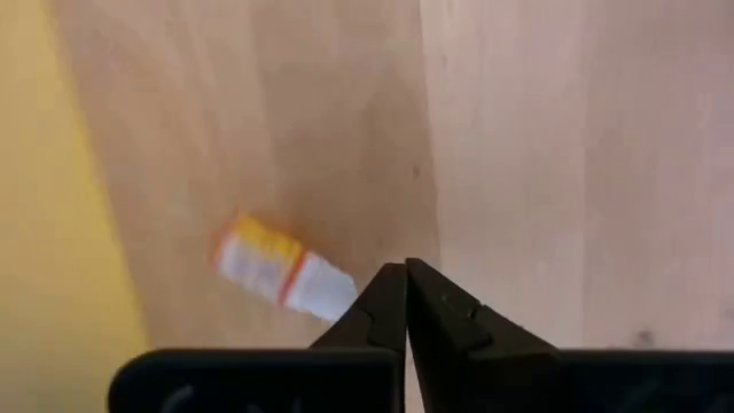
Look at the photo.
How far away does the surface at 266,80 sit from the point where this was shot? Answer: around 10.6 centimeters
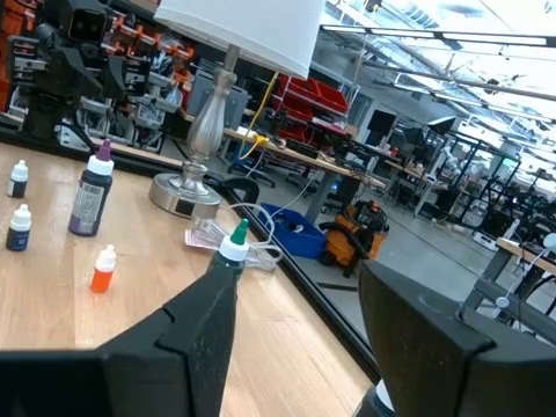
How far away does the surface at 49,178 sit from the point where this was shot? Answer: around 54.4 centimeters
